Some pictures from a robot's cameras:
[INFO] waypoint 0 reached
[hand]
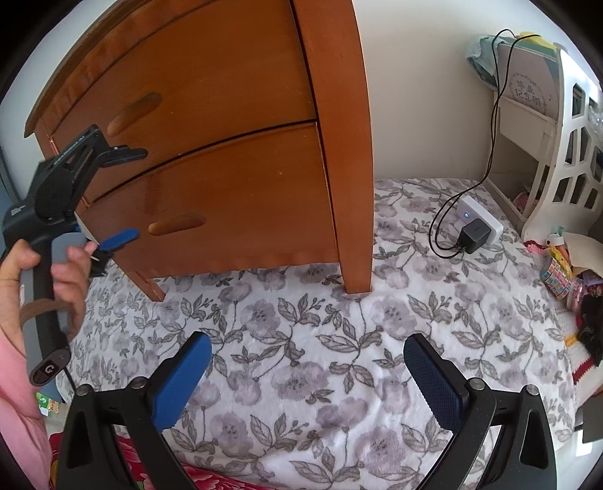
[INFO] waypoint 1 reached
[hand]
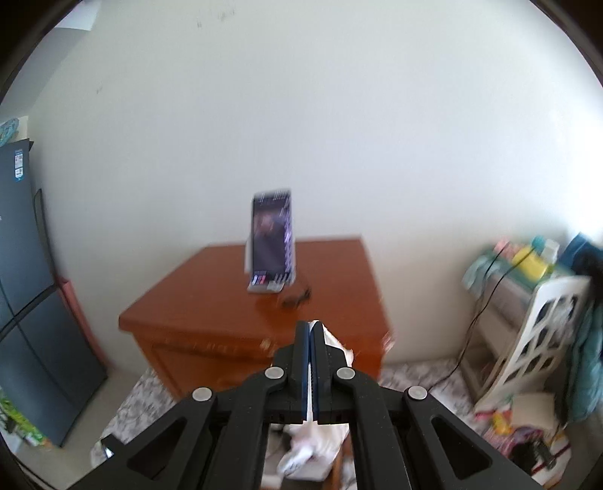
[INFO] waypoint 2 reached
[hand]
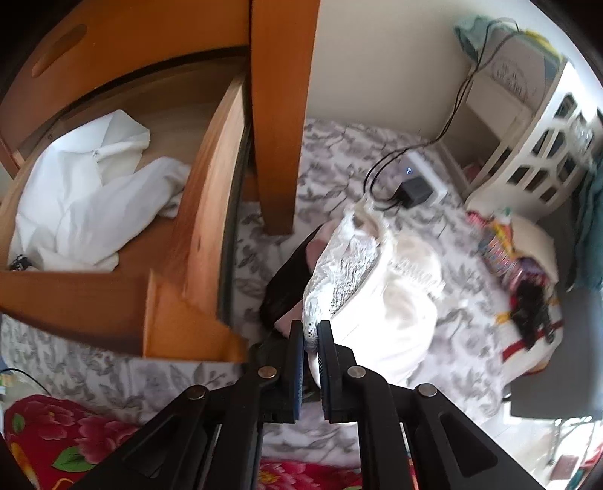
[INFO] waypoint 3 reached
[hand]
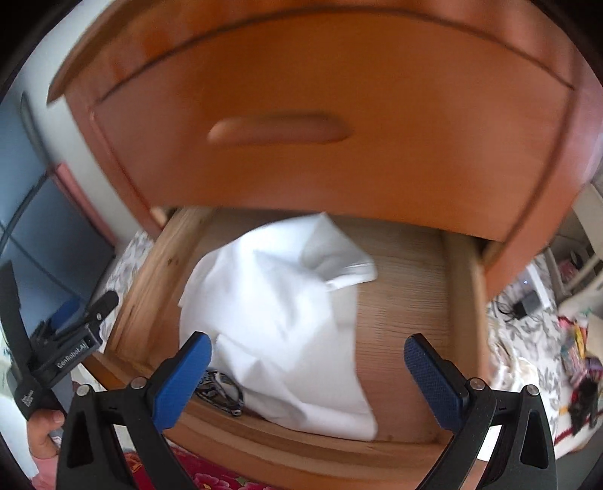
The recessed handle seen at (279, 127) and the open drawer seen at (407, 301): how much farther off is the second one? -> Approximately 11.0 centimeters
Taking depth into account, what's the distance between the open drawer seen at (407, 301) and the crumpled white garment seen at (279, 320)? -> Approximately 14.1 centimeters
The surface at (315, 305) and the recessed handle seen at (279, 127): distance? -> Approximately 15.1 centimeters
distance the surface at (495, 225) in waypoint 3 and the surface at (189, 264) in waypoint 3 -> Approximately 35.6 centimeters
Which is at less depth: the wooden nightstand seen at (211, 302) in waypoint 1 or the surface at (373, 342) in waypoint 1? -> The surface at (373, 342) in waypoint 1
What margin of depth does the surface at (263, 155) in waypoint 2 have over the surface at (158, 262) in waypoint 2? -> Approximately 7.2 centimeters
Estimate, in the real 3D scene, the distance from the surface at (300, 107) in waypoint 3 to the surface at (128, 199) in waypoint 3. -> Approximately 24.8 centimeters
